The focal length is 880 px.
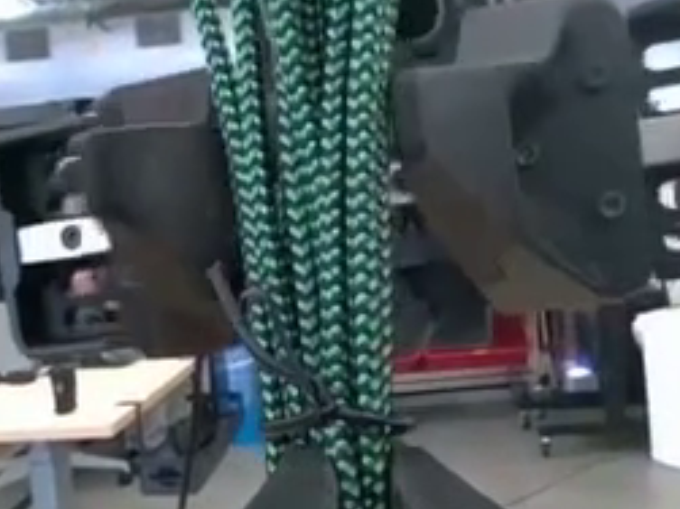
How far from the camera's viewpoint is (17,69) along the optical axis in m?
4.845

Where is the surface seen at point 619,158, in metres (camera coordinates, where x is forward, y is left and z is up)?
(0.170, -0.052, 0.017)

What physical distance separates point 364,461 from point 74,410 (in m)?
1.763

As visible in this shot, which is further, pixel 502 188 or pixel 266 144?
pixel 502 188

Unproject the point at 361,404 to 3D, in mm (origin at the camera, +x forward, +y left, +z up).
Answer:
(102, -2, -18)

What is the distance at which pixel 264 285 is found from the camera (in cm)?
10.9

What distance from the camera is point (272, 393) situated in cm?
10.6

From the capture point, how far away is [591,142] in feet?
0.559

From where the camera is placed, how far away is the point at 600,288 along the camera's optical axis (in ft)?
0.545

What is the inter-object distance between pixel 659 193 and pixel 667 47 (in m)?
0.030

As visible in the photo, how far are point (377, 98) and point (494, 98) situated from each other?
3.9 cm

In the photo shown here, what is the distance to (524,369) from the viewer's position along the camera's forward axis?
167.68 inches

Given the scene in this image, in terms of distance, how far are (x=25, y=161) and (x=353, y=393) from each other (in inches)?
5.38

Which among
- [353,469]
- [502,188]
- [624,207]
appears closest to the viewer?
[353,469]

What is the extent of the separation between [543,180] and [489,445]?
12.552 ft

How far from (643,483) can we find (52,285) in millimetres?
3430

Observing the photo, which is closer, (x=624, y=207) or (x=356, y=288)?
(x=356, y=288)

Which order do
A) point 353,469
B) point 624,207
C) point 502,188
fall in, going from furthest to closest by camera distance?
point 624,207 > point 502,188 > point 353,469

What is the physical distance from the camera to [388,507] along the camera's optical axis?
0.095 m

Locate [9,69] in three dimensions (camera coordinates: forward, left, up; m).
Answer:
(4.838, 1.829, 1.016)

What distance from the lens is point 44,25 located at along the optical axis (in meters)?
4.889

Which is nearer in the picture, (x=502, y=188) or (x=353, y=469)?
(x=353, y=469)

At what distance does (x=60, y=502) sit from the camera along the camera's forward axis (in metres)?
1.991
